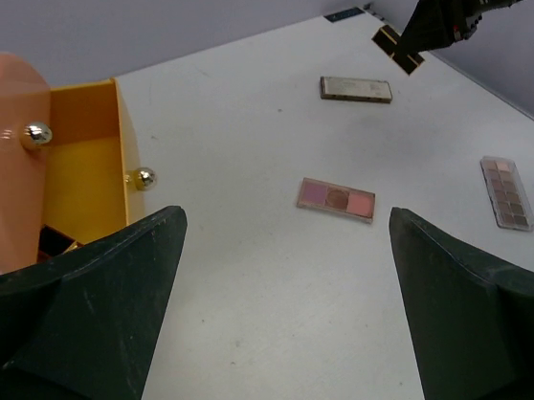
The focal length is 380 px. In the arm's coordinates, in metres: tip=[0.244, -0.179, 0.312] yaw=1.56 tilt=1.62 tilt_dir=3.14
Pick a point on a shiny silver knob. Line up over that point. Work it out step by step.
Shiny silver knob: at (36, 134)
Going straight down, the gripper lands at: (259, 391)
Gap right in the picture ≈ -0.180 m
Gap up in the picture ≈ 0.114 m
Picture right, in the arm's axes = (cos(yaw), sin(yaw)) = (cos(1.56), sin(1.56)) = (0.011, 1.000)
Picture up, in the arm's axes = (-sin(yaw), cos(yaw)) = (-1.000, 0.011)
Move = gap right × picture right + gap up × picture up = -0.180 × (0.011, 1.000) + 0.114 × (-1.000, 0.011) = (-0.116, -0.179) m
New position = tip + move = (0.244, -0.179) + (-0.116, -0.179) = (0.128, -0.358) m
Length of the move = √((-0.116)² + (-0.179)²) = 0.213 m
Already lined up (within 0.02 m)? 0.213 ≥ 0.02, so no
